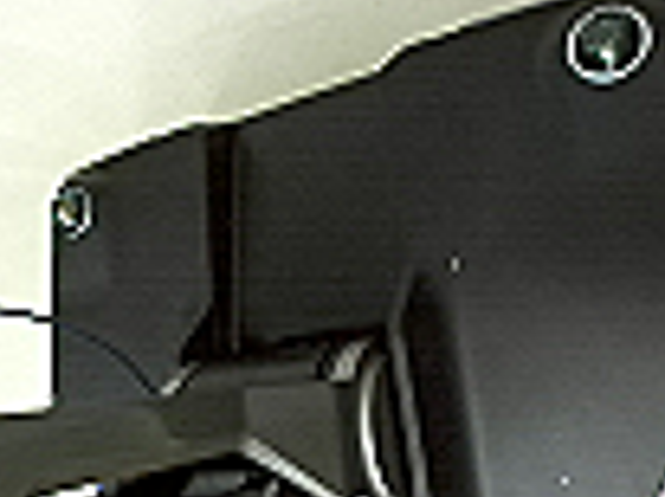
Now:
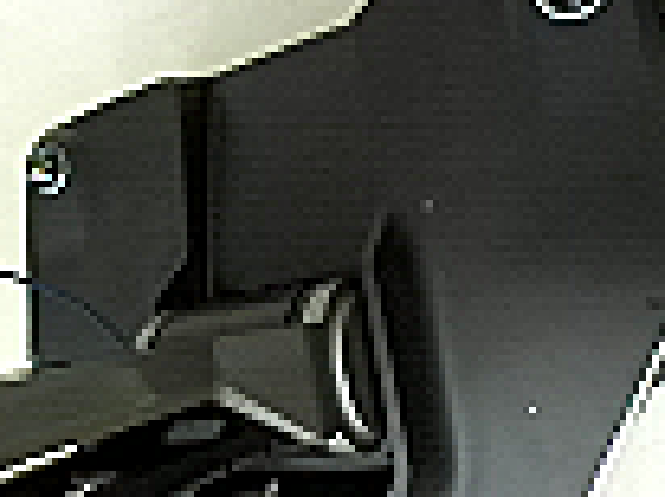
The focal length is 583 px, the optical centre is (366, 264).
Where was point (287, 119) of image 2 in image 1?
[313, 166]
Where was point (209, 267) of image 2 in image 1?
[235, 315]
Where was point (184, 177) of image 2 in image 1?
[209, 223]
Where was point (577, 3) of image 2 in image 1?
[610, 67]
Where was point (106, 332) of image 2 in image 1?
[132, 377]
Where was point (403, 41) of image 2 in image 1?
[433, 97]
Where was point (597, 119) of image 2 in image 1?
[632, 182]
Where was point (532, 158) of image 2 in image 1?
[565, 219]
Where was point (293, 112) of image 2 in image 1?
[320, 160]
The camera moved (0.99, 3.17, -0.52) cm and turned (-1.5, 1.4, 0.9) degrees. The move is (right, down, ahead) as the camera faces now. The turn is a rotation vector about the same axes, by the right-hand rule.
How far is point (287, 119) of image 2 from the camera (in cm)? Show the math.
Same point in image 1: (313, 166)
Lens distortion: small
With the camera's turn undone = (313, 166) rotated by (1.5, -1.4, -0.9) degrees = (297, 151)
Disparity in y = 151 - 119 = 32 px
Pixels from centre = 151 - 264 = -113 px
Depth = (focal length × move down - pixels from centre × move ahead) / disparity = (583 × 3.17 - (-113) × (-0.52)) / 32 = (1848.11 - 58.76) / 32 = 1789.35 / 32 = 55.9 cm
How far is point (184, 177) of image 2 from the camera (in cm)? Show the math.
Same point in image 1: (209, 223)
Lens distortion: small
With the camera's turn undone = (209, 223) rotated by (1.5, -1.4, -0.9) degrees = (193, 210)
Disparity in y = 210 - 177 = 33 px
Pixels from centre = 210 - 264 = -54 px
Depth = (focal length × move down - pixels from centre × move ahead) / disparity = (583 × 3.17 - (-54) × (-0.52)) / 33 = (1848.11 - 28.08) / 33 = 1820.03 / 33 = 55.2 cm
